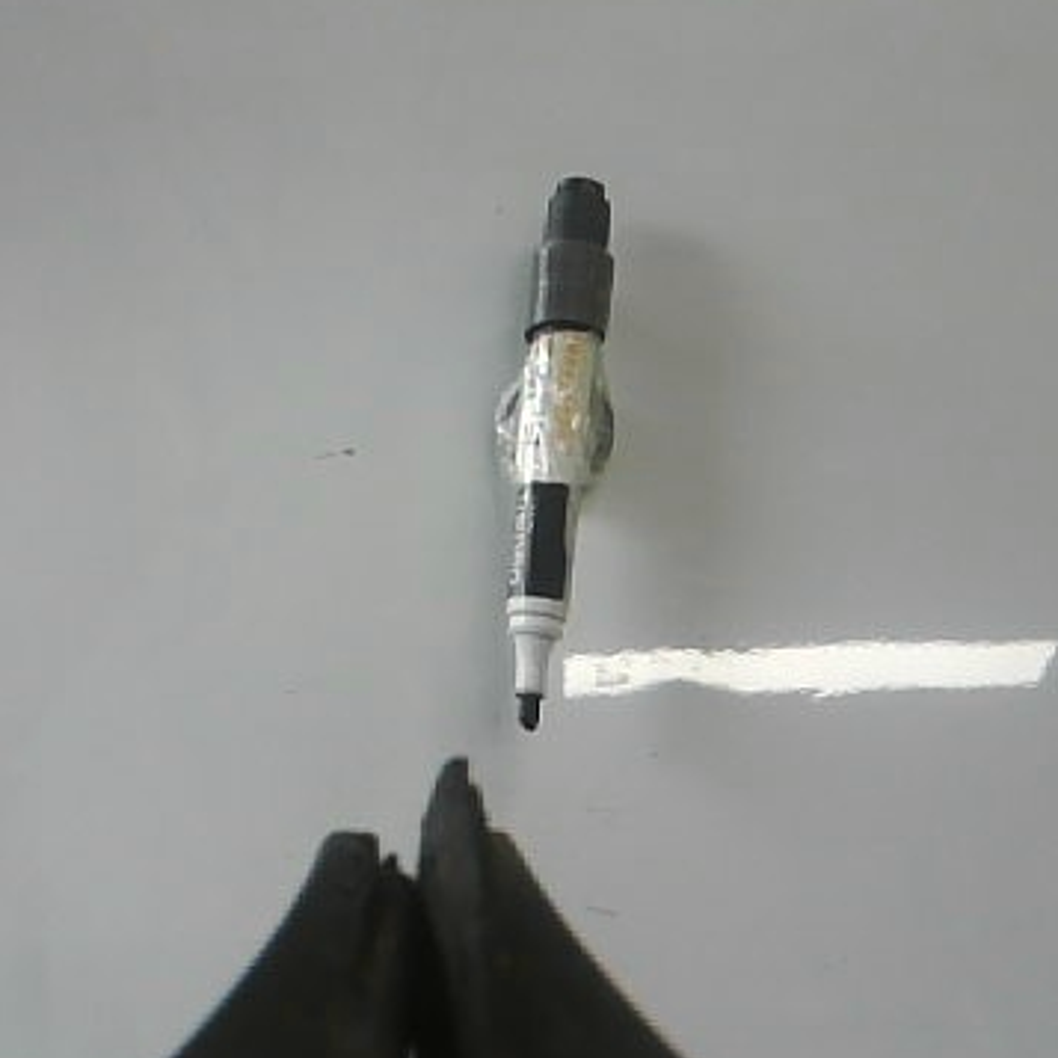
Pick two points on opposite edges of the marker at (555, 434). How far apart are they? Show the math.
Actual size ~ 11.7 cm
Edges: (555, 185), (555, 650)
Apparent size = 650 - 185 = 465 px
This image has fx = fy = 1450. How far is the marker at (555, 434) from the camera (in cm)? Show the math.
Depth = focal length * actual size / apparent size = 1450 * 11.7 / 465 = 36.5 cm
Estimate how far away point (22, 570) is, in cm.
36.9
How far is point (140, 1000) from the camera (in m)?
0.357
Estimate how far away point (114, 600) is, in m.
0.368
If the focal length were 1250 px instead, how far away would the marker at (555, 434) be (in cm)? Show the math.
Depth = focal length * actual size / apparent size = 1250 * 11.7 / 465 = 31.5 cm
